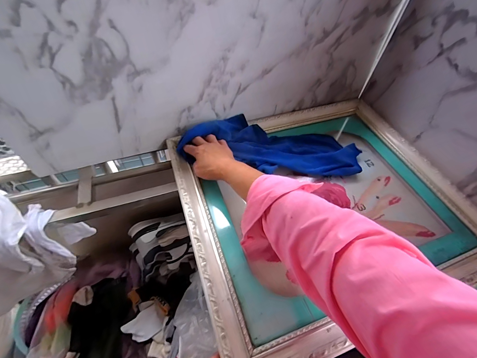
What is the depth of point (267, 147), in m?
0.506
